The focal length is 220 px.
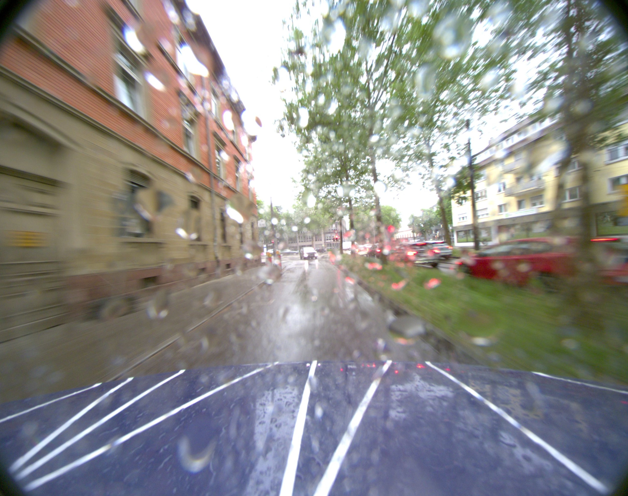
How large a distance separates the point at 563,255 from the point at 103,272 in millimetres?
8581

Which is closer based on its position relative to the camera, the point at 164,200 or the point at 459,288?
the point at 459,288

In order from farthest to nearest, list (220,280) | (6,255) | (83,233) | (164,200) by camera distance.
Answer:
1. (220,280)
2. (164,200)
3. (83,233)
4. (6,255)

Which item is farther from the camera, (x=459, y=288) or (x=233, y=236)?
(x=233, y=236)

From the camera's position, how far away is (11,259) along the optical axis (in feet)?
12.7

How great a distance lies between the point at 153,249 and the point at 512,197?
118 feet

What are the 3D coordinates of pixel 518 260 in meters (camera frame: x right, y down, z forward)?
(5.32, 0.27, 5.78)

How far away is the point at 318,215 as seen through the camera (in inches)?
2931

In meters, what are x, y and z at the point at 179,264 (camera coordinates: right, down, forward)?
(-5.10, 0.54, 8.29)

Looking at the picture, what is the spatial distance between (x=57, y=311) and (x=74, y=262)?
1.01 metres

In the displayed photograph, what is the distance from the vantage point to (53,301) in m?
4.44

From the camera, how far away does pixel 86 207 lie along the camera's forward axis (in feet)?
16.5

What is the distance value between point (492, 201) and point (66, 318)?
40.0 meters

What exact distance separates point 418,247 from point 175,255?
36.7 ft

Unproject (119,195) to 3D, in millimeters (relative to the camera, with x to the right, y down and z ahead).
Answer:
(-5228, -1463, 5901)

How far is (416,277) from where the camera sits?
7.38m

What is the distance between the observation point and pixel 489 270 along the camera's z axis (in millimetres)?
6421

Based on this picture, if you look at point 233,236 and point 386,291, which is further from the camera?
point 233,236

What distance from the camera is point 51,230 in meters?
4.48

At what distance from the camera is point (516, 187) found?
82.9 feet

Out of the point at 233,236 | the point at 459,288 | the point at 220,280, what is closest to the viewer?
the point at 459,288

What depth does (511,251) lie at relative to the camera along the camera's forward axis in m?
5.82

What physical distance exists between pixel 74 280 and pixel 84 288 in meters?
0.23
